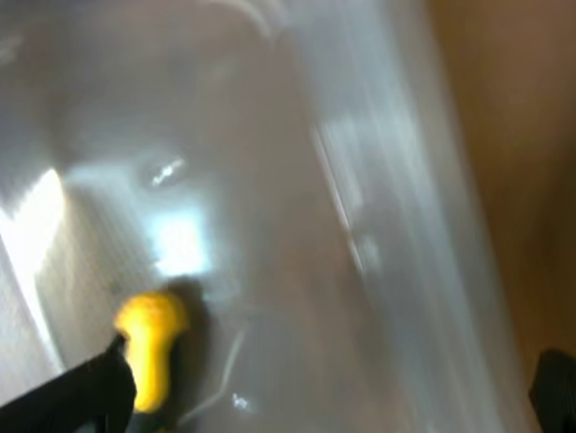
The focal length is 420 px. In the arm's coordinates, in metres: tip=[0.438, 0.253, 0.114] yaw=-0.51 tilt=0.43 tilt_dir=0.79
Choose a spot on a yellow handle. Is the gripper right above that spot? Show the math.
Yellow handle: pixel (150, 321)
Where the gripper would land: (301, 293)
Error right in the picture ≈ -0.071 m
Error up in the picture ≈ -0.009 m
Picture right, in the arm's axes = (cos(yaw), sin(yaw)) = (cos(-0.51), sin(-0.51)) = (0.873, -0.488)
Picture up, in the arm's axes = (-sin(yaw), cos(yaw)) = (0.488, 0.873)
Move = error right × picture right + error up × picture up = -0.071 × (0.873, -0.488) + (-0.009) × (0.488, 0.873) = (-0.066, 0.027) m
New position = tip + move = (0.438, 0.253) + (-0.066, 0.027) = (0.372, 0.280) m
Distance to move = √((-0.066)² + 0.027²) = 0.071 m
Lined up (within 0.02 m)? 0.071 ≥ 0.02, so no
